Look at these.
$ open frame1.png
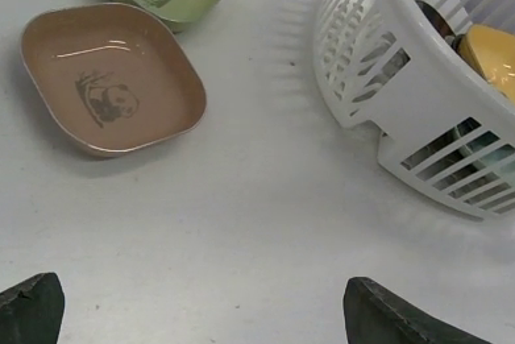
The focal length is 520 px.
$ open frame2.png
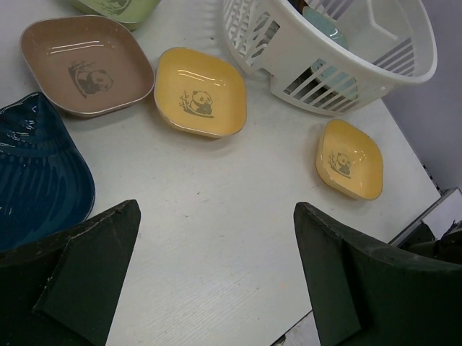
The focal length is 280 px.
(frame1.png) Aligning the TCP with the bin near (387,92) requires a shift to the right.
